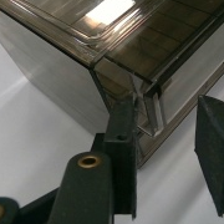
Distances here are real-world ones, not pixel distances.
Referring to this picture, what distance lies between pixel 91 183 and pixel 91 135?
14.2cm

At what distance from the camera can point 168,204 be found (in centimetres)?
16.5

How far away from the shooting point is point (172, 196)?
0.167m

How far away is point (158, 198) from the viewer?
168mm

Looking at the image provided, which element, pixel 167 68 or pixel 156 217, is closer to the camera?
pixel 167 68

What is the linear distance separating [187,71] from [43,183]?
138 millimetres

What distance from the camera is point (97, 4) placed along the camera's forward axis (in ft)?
0.384

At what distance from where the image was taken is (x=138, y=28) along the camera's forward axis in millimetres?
107

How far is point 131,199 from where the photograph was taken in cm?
7.9

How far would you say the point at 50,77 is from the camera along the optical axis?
164 millimetres

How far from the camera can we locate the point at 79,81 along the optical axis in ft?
0.351

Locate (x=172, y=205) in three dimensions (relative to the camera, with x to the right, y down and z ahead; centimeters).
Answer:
(3.7, 5.8, 16.4)

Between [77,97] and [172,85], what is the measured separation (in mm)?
63

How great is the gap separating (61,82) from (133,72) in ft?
0.207

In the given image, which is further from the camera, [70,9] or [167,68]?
[70,9]

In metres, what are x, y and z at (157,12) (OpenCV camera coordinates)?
(0.019, -0.041, 0.110)

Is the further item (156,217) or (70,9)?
(156,217)

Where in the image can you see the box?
(62,71)
